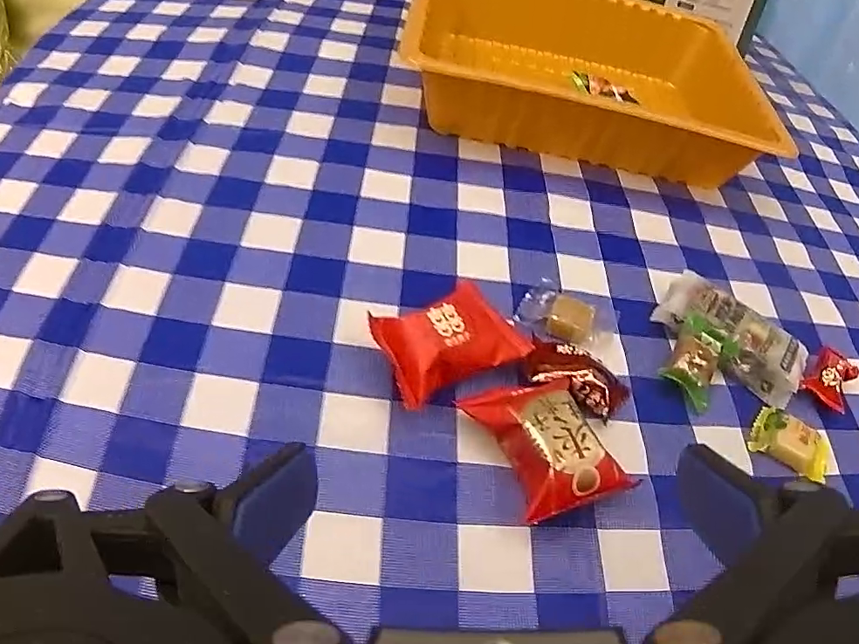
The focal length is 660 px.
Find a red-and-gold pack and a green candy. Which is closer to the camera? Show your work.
Red-and-gold pack: at (560, 445), depth ≈ 23.7 cm
Green candy: at (695, 359), depth ≈ 30.4 cm
Compare the depths: 23.7 < 30.4
Closer: red-and-gold pack
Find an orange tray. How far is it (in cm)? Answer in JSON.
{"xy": [516, 131], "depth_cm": 41.7}
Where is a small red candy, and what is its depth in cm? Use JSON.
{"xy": [830, 377], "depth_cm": 31.8}
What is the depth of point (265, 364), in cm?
26.5
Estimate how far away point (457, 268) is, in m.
0.34
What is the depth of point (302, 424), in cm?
25.0
